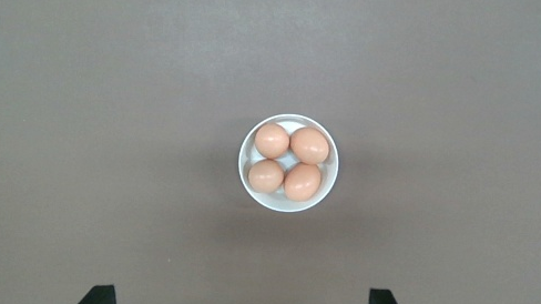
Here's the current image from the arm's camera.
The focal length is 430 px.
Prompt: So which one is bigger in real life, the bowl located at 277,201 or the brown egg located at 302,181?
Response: bowl

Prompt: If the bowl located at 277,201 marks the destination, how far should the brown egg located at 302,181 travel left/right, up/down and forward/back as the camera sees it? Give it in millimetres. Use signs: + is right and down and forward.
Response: -29, 26, 12

